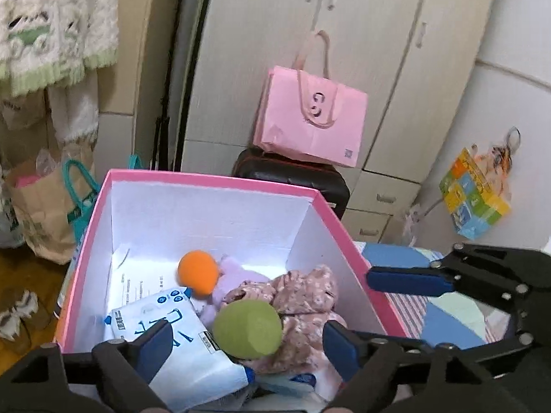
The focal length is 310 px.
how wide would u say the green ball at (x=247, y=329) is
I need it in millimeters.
Maybe 46 millimeters.

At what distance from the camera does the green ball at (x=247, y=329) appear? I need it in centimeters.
Around 18.5 centimeters.

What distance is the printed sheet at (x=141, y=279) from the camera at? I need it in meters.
Approximately 0.307 meters.

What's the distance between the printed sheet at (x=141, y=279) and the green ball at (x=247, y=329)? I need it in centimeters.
It comes to 16.3 centimeters.

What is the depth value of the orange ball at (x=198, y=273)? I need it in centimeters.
Close to 29.0 centimeters.

